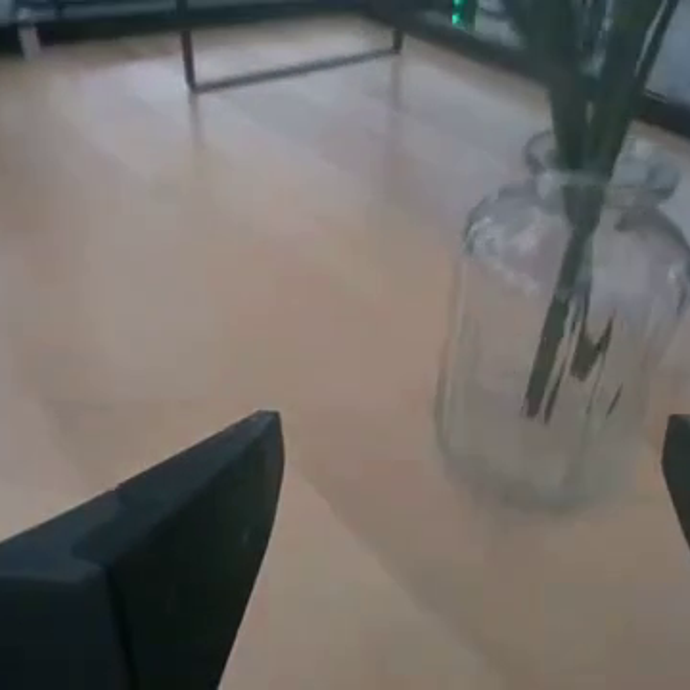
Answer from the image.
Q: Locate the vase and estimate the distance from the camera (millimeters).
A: (564, 336), 150 millimeters
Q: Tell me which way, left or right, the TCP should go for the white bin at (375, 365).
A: No white bin visible.
